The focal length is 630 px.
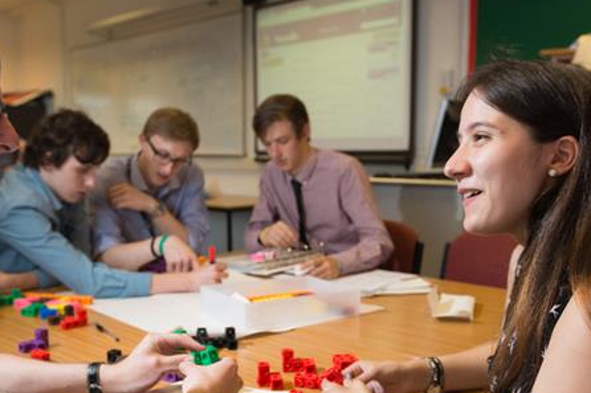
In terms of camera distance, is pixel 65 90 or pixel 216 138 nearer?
pixel 216 138

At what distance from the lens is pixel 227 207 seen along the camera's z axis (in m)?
4.77

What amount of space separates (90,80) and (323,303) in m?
5.99

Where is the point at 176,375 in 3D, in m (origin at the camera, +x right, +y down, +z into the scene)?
(-0.23, 0.35, 1.20)

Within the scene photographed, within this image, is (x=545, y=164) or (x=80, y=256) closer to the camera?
(x=545, y=164)

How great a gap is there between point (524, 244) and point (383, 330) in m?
0.58

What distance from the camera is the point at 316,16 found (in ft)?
15.8

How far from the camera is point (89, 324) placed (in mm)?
1710

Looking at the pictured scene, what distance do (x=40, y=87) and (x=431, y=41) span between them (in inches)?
211

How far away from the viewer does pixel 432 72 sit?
4.25 m

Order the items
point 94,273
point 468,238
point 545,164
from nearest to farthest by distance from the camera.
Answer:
point 545,164, point 94,273, point 468,238

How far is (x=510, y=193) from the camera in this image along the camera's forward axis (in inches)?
44.2

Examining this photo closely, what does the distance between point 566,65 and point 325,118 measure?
12.1 feet

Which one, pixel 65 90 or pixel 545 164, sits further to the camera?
pixel 65 90

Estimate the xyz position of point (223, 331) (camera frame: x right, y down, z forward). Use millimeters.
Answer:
(-186, 349, 1603)

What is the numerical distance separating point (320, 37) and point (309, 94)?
1.37 feet

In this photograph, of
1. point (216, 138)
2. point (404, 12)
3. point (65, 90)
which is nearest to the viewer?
point (404, 12)

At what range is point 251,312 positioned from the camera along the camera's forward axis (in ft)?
5.40

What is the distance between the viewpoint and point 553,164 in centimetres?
110

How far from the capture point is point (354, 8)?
457cm

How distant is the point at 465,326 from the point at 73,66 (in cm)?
656

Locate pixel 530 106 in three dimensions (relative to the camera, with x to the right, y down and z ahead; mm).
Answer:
(395, -150, 1102)

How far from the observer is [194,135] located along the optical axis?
8.90 ft
